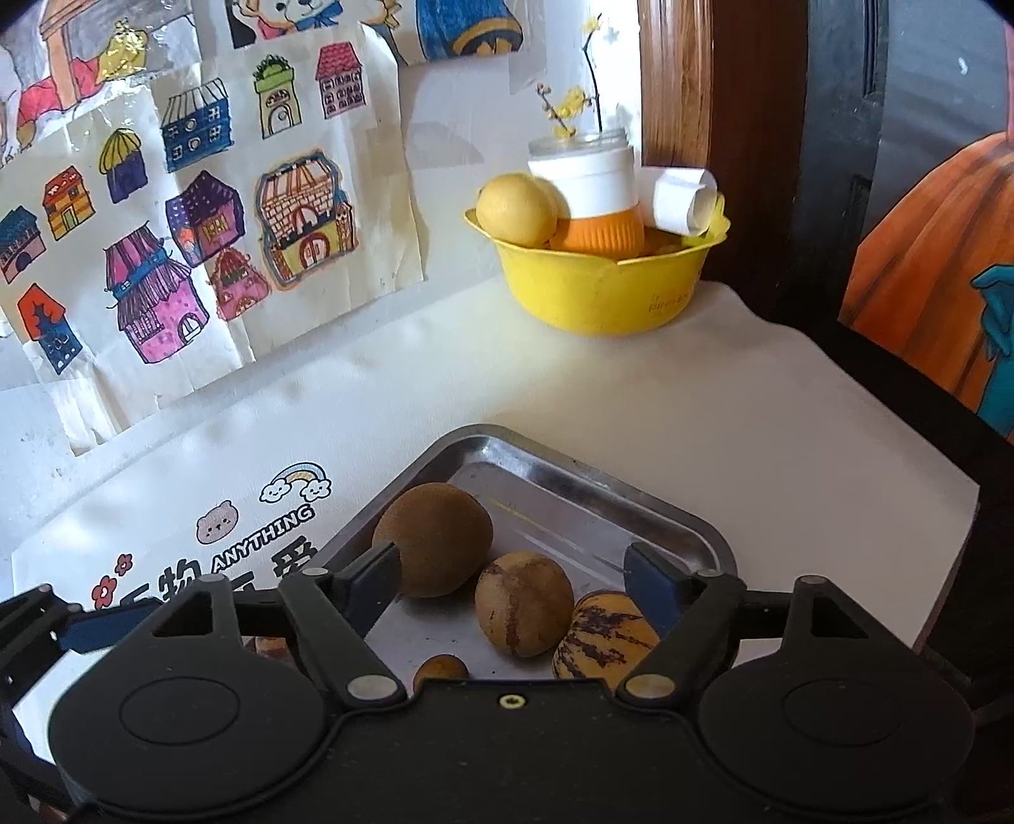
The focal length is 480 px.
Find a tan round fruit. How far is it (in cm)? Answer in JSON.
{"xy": [523, 593], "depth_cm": 20.9}
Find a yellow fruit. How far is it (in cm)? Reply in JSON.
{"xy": [515, 210], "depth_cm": 30.6}
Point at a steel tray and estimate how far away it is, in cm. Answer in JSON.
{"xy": [551, 504], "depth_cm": 28.8}
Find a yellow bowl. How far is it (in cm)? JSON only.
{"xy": [578, 293], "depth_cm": 33.6}
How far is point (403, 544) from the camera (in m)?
0.234
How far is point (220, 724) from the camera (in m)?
0.043
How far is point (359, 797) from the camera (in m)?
0.038
